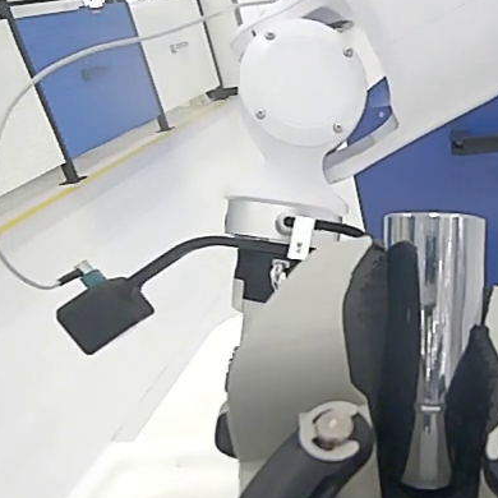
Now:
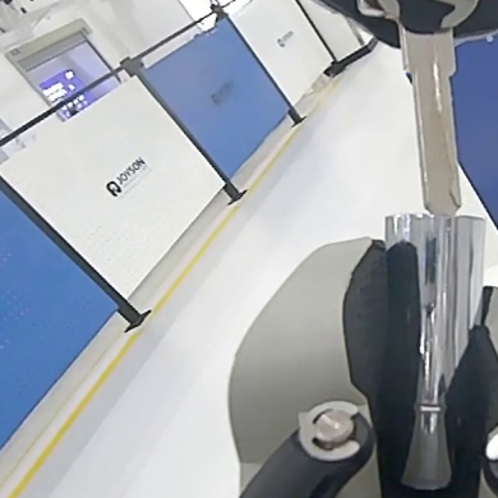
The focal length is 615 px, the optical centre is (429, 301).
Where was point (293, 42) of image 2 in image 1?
[184, 53]
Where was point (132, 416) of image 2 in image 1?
out of view
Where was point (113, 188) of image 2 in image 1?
out of view
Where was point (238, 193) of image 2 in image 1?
[76, 176]
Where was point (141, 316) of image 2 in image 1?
out of view
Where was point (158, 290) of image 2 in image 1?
out of view
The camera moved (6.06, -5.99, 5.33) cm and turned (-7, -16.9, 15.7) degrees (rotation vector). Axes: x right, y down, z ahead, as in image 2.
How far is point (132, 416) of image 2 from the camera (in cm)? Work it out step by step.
Same point in image 1: out of view, so can't triangulate
Depth ≈ 254.7 cm
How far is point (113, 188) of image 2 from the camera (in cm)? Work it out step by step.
Same point in image 1: out of view, so can't triangulate
Depth ≈ 367.7 cm
